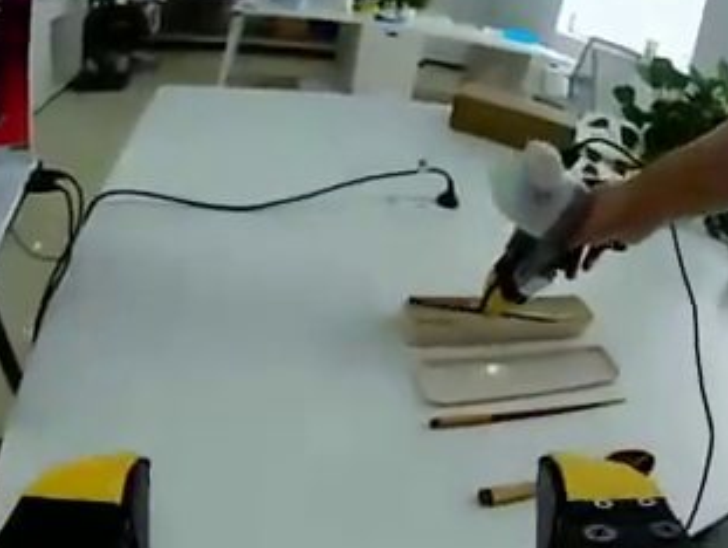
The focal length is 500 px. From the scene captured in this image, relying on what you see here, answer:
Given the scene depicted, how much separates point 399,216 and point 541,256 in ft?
1.017

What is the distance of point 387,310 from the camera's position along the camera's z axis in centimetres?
54.8

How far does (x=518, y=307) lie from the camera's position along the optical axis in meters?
0.553

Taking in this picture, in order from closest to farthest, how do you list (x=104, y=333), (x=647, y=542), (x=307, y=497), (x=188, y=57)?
1. (x=647, y=542)
2. (x=307, y=497)
3. (x=104, y=333)
4. (x=188, y=57)

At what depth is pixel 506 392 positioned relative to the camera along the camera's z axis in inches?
18.36

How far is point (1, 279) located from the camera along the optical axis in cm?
156.8

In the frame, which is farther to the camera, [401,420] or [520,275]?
[520,275]

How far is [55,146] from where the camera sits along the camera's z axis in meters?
2.476

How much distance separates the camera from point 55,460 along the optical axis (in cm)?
31.8

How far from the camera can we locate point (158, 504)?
0.315 meters

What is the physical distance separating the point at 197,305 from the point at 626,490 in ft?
1.554

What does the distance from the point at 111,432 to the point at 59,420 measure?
5.0 centimetres

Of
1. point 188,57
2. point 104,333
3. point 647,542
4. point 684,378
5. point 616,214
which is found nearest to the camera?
point 647,542

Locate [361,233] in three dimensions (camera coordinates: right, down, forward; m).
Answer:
(-0.003, -0.056, 0.675)

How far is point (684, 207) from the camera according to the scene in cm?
35.5

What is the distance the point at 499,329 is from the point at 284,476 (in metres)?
0.285

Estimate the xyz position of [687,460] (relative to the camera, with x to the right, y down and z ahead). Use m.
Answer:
(0.331, 0.199, 0.407)

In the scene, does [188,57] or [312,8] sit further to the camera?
[188,57]

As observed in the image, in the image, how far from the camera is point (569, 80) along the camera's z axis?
319.2cm

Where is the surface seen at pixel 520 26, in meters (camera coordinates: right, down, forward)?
(1.700, -2.632, 4.667)

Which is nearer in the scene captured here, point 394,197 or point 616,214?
point 616,214

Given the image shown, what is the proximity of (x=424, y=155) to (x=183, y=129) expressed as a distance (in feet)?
1.563

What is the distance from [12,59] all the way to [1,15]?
5.3cm
